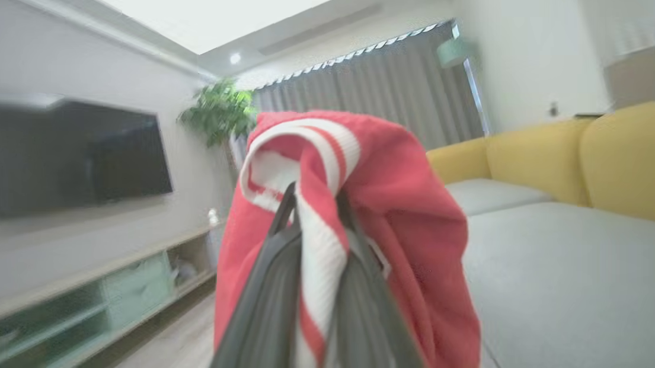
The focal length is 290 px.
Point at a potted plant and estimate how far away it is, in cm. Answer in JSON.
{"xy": [220, 117], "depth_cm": 299.8}
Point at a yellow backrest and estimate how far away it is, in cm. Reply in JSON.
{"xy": [636, 138], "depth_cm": 91.5}
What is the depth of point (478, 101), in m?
3.178
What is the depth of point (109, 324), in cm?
147.2
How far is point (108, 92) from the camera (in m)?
2.228
